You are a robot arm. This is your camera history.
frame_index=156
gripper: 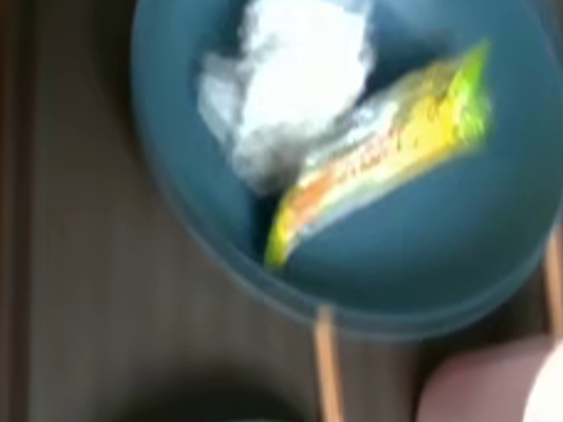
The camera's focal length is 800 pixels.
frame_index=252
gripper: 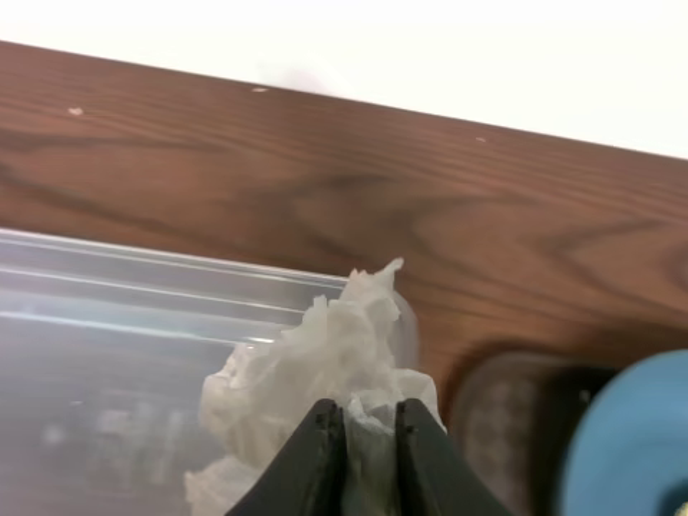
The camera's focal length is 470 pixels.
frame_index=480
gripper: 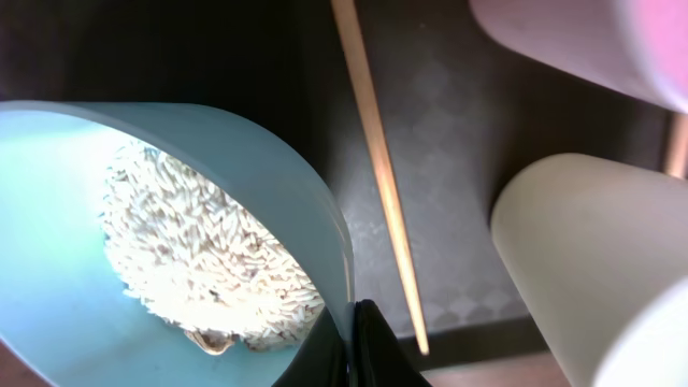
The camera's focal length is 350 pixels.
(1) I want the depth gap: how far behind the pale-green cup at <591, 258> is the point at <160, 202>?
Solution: 2.3 cm
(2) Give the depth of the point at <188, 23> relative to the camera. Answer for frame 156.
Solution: 35.2 cm
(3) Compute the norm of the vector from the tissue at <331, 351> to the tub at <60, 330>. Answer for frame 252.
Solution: 22.6 cm
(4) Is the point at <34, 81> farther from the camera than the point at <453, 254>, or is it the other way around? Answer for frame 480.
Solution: the point at <453, 254>
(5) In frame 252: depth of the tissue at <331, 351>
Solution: 10.3 cm
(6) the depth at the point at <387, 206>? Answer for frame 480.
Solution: 15.4 cm
